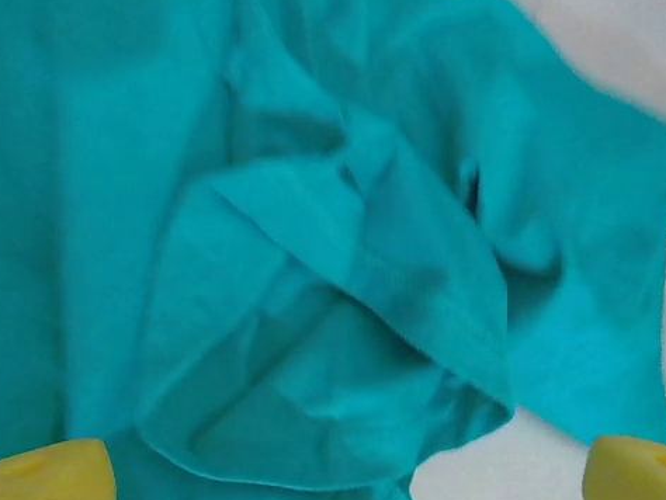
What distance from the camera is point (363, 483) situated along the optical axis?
6.64 inches

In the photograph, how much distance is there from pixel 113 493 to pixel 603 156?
0.826 feet

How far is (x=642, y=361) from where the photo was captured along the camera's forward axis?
0.230m

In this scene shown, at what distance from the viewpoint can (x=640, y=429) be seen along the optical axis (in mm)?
234

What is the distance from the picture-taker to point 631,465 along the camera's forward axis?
0.079 meters

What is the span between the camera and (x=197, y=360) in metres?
0.171

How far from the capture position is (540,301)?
0.204m

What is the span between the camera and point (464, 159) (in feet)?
0.668

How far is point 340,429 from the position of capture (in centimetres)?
17.5

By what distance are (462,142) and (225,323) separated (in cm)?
10.9

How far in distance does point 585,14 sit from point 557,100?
9.7cm

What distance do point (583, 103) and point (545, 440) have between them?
16.3cm

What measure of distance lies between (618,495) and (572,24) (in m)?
0.302

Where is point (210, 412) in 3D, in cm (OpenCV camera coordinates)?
(-3.8, 5.0, 17.0)

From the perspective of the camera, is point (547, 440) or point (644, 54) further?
point (644, 54)

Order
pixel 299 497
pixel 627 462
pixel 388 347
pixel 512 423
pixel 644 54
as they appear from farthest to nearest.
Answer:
pixel 644 54
pixel 512 423
pixel 388 347
pixel 299 497
pixel 627 462

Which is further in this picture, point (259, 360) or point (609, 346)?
point (609, 346)

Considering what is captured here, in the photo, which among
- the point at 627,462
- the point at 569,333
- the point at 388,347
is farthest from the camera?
the point at 569,333

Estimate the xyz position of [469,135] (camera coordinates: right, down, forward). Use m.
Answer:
(0.051, -0.043, 0.208)

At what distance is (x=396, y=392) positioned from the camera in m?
0.180

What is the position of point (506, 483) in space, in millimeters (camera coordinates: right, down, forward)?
(71, 96, 224)

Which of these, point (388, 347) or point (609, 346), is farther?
point (609, 346)

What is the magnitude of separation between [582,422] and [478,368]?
0.087 m
